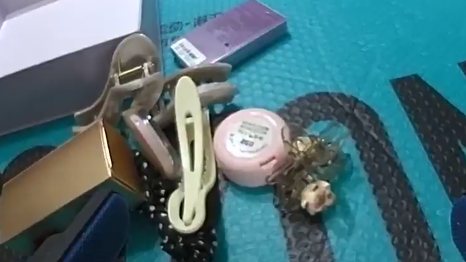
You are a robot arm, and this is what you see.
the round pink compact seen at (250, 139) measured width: 1.8 in
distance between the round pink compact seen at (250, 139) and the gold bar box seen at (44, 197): 5.2 in
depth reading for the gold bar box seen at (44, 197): 7.3 in
